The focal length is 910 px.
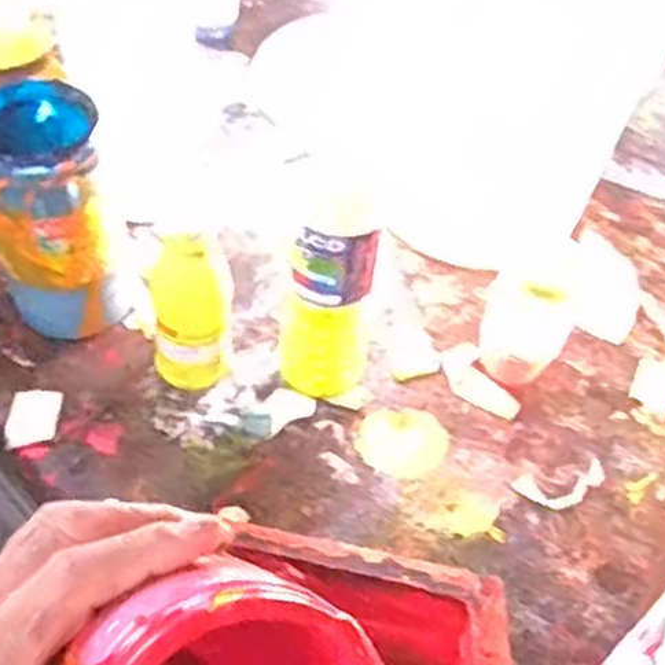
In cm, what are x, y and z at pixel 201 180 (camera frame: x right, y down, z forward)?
(-11.3, -12.4, 80.4)

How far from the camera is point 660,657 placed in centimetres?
44.7

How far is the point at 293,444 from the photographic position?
2.156ft

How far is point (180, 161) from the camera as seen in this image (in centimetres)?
80.2

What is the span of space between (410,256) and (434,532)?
10.47 inches

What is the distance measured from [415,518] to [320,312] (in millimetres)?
157

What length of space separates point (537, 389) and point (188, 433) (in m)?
0.268

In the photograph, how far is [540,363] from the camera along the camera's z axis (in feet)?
2.293

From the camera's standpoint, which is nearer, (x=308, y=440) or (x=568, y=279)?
(x=308, y=440)

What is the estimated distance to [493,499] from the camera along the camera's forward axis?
64.3cm

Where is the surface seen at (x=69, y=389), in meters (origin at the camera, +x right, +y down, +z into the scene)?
(-0.199, 0.044, 0.679)

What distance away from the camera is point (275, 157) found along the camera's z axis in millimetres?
890

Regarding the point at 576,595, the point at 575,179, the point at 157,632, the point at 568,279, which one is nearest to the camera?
the point at 157,632

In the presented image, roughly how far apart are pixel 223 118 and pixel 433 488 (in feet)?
1.435

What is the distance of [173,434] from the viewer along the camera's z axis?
65.7 cm

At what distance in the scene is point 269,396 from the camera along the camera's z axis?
682 millimetres

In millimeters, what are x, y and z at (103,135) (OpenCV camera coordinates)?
(-181, -150, 745)

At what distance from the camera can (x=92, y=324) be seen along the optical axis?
27.82 inches

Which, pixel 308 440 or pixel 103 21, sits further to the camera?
pixel 103 21

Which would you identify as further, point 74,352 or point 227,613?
point 74,352

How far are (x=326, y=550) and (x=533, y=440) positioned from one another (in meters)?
0.212

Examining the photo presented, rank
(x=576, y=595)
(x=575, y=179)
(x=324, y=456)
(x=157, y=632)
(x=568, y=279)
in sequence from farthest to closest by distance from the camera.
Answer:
(x=575, y=179)
(x=568, y=279)
(x=324, y=456)
(x=576, y=595)
(x=157, y=632)
